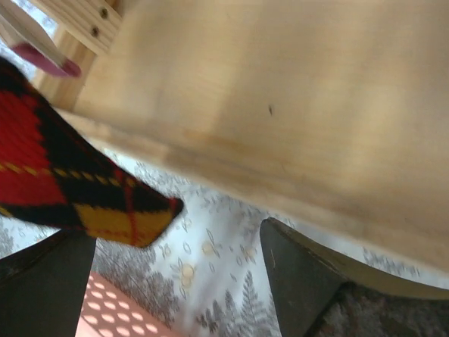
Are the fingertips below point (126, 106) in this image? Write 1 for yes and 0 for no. 1
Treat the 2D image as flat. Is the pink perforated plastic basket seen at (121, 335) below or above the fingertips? below
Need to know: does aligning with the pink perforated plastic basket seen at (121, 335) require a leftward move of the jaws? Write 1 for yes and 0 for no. 1
